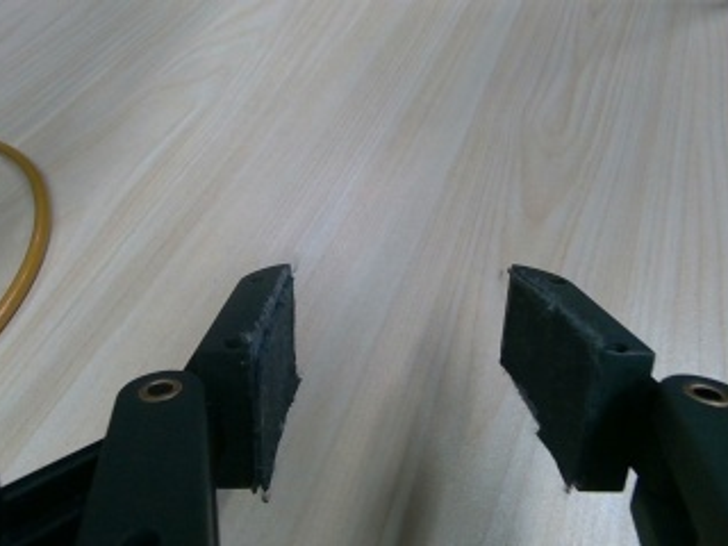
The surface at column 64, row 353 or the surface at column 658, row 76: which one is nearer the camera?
The surface at column 64, row 353.
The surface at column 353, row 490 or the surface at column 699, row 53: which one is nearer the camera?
The surface at column 353, row 490.
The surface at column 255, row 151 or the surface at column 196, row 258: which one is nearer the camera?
The surface at column 196, row 258.
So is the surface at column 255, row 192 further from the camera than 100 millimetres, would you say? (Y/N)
Y.
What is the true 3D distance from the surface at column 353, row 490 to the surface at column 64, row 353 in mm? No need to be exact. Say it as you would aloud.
One hundred five millimetres.
